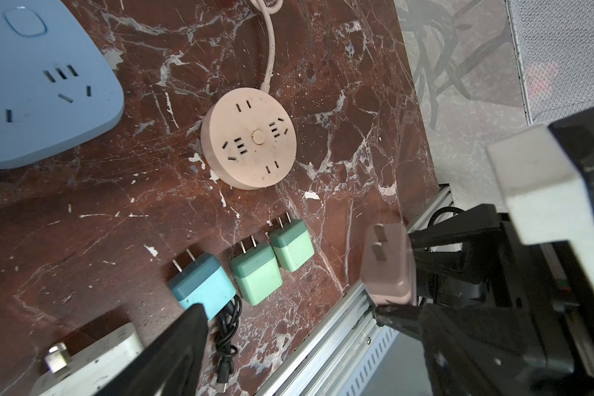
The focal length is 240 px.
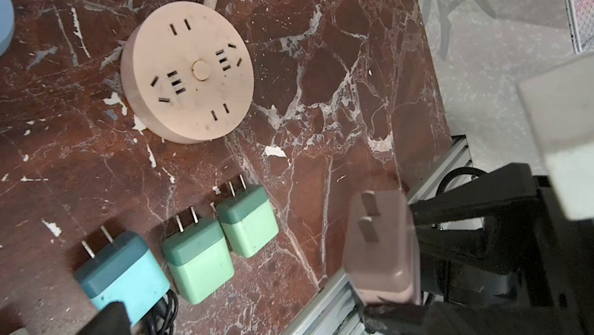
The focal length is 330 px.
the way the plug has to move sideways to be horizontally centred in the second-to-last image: right.
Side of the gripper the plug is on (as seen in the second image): left
